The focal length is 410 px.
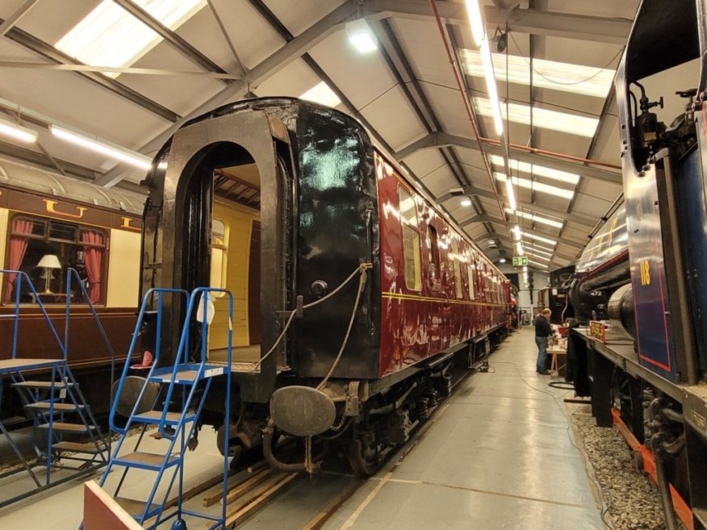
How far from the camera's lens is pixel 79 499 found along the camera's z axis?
149 inches

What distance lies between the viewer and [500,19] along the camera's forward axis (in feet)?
21.0

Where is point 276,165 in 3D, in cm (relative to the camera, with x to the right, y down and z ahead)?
(-63, -81, 338)

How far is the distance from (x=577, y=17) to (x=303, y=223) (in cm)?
535

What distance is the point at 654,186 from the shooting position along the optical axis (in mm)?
2342

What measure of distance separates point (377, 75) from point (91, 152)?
687 cm

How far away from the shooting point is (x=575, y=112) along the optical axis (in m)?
8.56

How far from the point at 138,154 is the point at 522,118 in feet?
27.5

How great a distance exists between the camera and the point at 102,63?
24.4 feet

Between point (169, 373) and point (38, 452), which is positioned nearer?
point (169, 373)

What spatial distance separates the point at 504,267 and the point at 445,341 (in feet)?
141

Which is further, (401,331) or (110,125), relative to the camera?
(110,125)

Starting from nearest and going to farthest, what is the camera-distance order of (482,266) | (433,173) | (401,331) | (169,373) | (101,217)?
(169,373) < (401,331) < (101,217) < (482,266) < (433,173)

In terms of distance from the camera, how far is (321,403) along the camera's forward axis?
2934mm

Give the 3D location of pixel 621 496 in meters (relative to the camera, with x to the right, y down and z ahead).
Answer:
(2.33, 2.02, 3.61)

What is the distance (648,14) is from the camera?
258cm

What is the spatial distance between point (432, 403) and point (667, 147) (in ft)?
13.8

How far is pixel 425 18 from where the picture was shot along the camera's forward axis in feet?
22.6

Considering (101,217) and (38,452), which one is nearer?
(38,452)

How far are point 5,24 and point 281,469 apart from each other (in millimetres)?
7459

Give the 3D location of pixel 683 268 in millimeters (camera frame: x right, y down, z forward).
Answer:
(1762, 17, 2217)

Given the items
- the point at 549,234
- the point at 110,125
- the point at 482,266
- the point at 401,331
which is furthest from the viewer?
the point at 549,234

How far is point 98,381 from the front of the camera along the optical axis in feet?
19.5
